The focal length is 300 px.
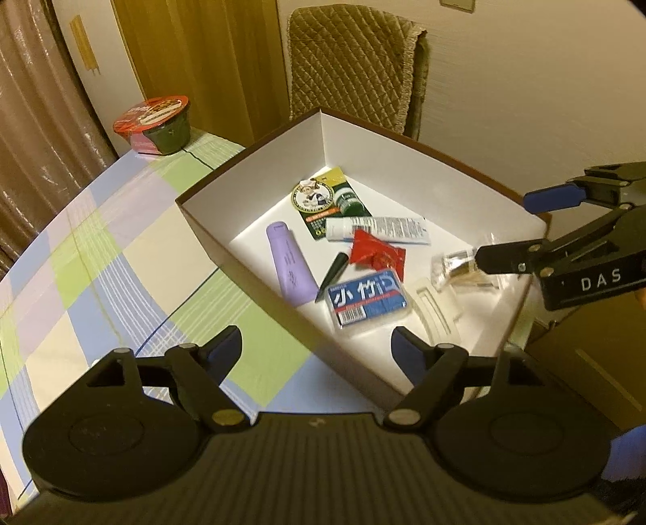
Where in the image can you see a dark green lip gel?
(335,277)

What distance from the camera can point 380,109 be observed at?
71.9cm

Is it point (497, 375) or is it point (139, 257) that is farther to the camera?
point (139, 257)

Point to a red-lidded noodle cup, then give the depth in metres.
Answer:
(158,125), 0.477 metres

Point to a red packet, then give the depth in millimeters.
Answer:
[376,253], 347 millimeters

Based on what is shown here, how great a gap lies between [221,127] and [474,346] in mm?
887

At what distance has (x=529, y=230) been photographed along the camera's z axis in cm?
27.8

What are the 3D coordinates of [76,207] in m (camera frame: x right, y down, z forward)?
(-0.536, -0.112, 0.507)

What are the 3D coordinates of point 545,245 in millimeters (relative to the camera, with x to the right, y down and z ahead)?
(116, -6, 121)

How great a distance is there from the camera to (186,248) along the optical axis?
41.7 cm

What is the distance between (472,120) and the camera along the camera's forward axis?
661 millimetres

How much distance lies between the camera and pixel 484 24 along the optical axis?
17.42 inches

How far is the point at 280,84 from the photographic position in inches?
37.05

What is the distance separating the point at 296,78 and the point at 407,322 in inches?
32.48

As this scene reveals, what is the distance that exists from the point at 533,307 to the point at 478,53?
58.7 cm

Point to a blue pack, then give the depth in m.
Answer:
(368,303), 0.311 m

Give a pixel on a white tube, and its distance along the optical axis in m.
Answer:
(378, 229), 0.378 m

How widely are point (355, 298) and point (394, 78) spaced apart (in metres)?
0.603

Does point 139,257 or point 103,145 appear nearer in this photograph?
point 139,257

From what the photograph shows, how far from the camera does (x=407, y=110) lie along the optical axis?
67.4cm

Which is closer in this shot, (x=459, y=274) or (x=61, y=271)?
(x=459, y=274)

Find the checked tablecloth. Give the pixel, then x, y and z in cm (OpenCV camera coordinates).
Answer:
[101, 250], at (-37.8, -1.2, 43.0)

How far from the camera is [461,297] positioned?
33.3 centimetres
